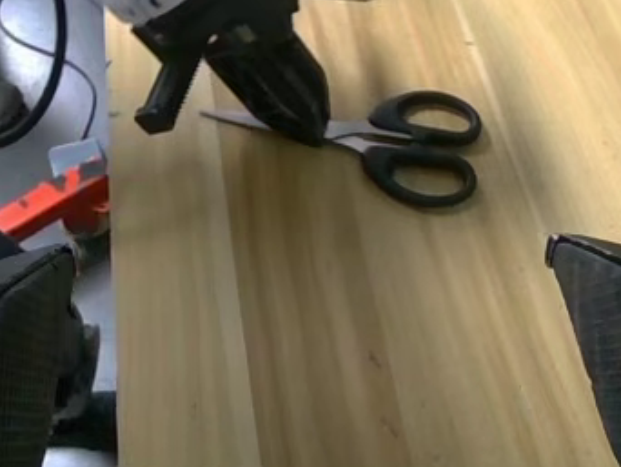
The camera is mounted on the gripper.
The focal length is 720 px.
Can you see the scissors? Yep.
